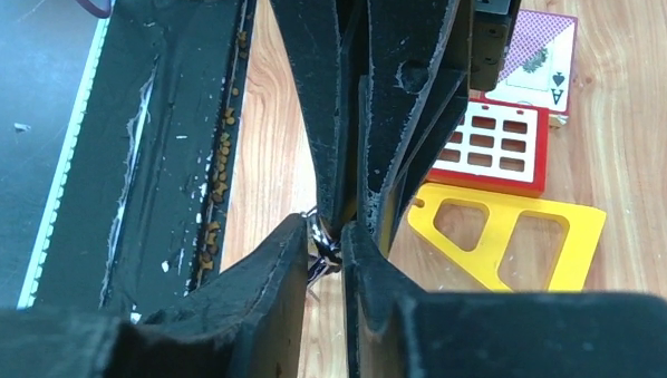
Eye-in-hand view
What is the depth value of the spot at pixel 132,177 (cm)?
38.5
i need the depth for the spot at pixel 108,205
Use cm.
37.9
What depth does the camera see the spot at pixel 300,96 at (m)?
0.134
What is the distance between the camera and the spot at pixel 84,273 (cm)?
36.4
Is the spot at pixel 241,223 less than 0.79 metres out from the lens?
yes
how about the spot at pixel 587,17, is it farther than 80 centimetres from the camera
no
